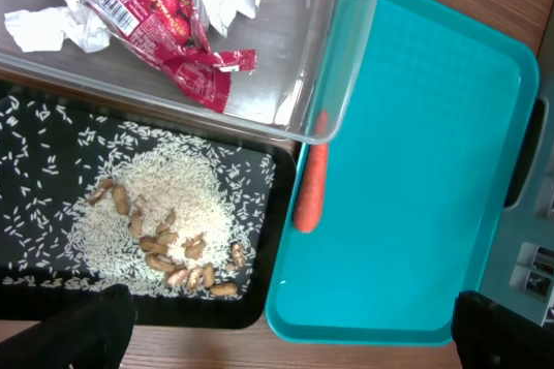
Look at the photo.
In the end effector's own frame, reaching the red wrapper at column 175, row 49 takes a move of 9.9 cm left, 5.0 cm up and 22.7 cm forward.
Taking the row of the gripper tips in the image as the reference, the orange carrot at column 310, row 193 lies above it.
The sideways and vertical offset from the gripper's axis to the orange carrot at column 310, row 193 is 1.7 cm right and 9.2 cm down.
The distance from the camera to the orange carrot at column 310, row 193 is 35.1 cm.
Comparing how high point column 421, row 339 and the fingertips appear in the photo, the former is lower.
